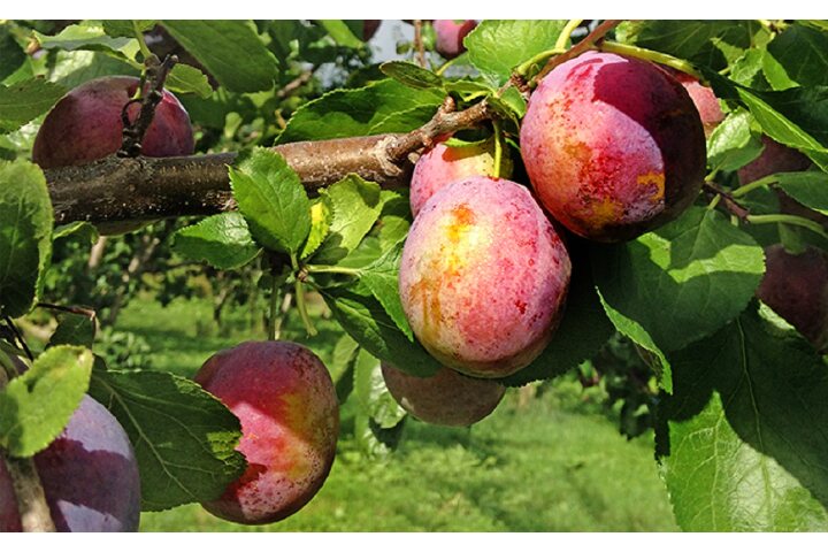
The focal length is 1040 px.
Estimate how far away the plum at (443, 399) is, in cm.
37.3
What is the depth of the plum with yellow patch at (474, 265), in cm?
25.6
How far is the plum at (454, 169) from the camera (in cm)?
28.1
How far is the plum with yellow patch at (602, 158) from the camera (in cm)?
25.1
